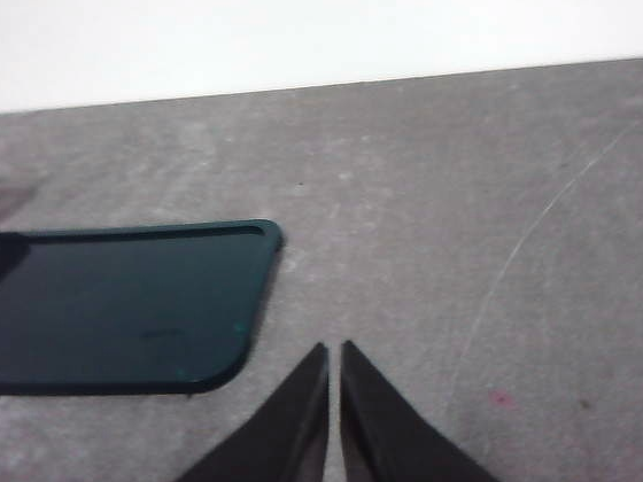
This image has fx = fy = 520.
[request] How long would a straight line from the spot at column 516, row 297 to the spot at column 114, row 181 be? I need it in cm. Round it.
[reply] 39cm
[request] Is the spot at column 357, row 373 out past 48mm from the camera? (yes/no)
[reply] yes
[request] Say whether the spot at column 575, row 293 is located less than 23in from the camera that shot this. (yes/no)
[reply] yes
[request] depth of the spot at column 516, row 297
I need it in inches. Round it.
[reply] 12in
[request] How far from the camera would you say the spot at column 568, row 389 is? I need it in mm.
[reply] 246mm
